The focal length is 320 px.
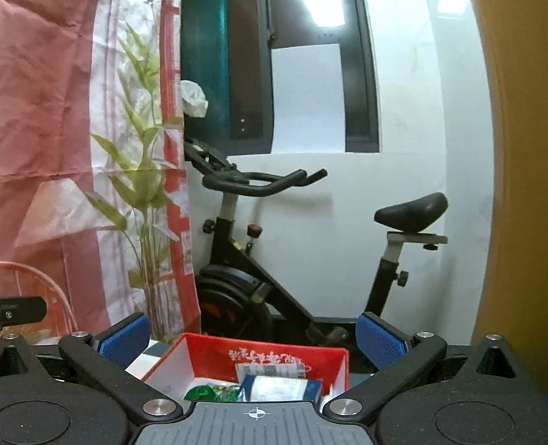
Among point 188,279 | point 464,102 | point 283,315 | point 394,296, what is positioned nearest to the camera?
point 464,102

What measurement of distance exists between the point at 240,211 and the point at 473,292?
0.983m

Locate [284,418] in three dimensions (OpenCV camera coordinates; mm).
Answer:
(3, 40, 57)

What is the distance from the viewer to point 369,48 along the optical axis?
45.20 inches

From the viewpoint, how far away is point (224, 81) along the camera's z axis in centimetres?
151.9

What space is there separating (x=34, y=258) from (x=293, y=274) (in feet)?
3.383

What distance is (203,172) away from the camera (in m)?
0.994

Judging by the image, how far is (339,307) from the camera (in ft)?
4.257

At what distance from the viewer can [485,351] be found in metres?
0.075

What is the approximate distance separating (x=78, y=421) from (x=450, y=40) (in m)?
1.188

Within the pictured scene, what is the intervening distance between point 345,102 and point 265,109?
0.377 meters

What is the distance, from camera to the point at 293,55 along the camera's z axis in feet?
4.409

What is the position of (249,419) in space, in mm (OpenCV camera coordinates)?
(-5, 40, 56)

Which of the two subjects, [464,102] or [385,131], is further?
[385,131]

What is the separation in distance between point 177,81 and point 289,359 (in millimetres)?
866

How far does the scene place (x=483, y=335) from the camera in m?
0.596

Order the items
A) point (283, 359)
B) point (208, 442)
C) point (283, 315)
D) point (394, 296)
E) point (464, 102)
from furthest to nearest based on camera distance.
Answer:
point (394, 296)
point (283, 315)
point (464, 102)
point (283, 359)
point (208, 442)

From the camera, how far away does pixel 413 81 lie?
3.523 ft

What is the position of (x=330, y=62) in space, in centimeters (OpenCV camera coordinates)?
(26.6, -73.0, 129.8)

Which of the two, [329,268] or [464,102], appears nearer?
[464,102]

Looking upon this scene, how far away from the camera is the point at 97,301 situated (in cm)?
64.7

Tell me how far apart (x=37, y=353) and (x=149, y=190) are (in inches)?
31.91

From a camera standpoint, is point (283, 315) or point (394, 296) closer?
point (283, 315)
